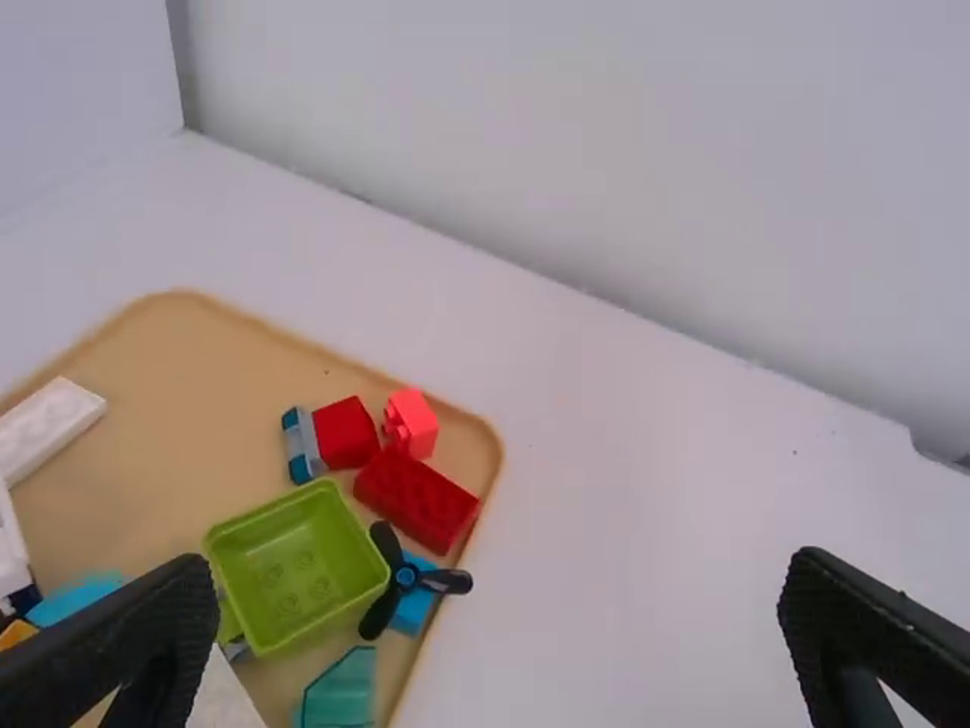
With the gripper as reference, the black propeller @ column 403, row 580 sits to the left.
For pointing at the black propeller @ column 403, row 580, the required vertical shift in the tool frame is down.
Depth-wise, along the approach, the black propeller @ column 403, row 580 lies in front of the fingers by 14.8 cm.
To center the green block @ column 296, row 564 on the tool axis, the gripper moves 9.9 cm left and 14.0 cm down.
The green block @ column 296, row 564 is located 22.6 cm from the end effector's fingertips.
